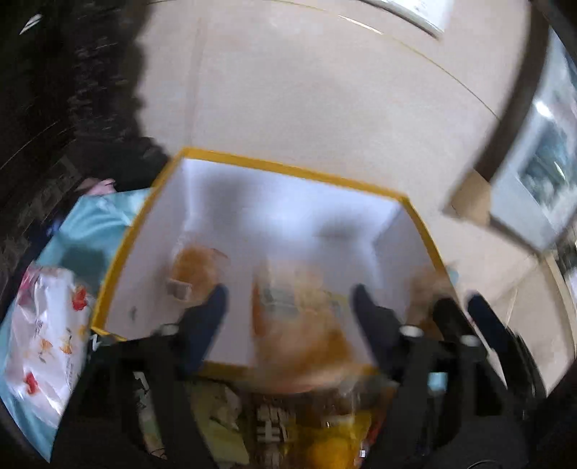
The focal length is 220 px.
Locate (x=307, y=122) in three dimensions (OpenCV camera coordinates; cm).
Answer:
(2.8, -15.1, 28.4)

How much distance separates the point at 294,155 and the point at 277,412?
327 mm

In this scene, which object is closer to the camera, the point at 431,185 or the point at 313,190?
the point at 313,190

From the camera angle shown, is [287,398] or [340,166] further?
[340,166]

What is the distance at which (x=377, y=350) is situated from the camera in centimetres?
8.2

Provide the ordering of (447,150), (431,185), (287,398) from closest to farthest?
(287,398) < (447,150) < (431,185)

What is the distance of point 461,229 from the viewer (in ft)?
1.286

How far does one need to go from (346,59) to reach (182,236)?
0.324 metres

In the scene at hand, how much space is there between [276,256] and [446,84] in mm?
364

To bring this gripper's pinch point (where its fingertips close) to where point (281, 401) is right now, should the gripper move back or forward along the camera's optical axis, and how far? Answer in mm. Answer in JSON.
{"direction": "forward", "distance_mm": 38}

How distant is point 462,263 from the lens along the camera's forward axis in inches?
18.64

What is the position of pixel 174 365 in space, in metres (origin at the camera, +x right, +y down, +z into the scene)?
(-0.039, 0.047, 0.059)

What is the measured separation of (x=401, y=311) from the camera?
0.877ft

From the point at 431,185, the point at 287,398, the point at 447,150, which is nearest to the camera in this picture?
the point at 287,398

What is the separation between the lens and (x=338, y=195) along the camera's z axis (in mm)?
298

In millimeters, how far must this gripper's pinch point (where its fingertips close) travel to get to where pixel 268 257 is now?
179

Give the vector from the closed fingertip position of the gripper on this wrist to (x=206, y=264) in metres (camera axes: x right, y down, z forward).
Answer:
(-0.091, 0.003, 0.104)

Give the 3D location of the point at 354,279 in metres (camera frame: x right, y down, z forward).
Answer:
(0.100, 0.074, 0.318)

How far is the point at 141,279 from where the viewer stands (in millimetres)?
170

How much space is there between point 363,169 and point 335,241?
0.127 meters

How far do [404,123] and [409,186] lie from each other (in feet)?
0.378

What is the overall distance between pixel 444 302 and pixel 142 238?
0.236m

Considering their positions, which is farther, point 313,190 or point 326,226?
point 326,226

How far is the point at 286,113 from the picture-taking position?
0.276m

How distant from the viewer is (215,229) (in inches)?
12.38

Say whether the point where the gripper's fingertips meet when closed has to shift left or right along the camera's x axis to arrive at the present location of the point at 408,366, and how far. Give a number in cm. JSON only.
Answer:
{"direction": "right", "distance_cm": 4.4}

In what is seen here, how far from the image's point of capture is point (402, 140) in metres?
0.284
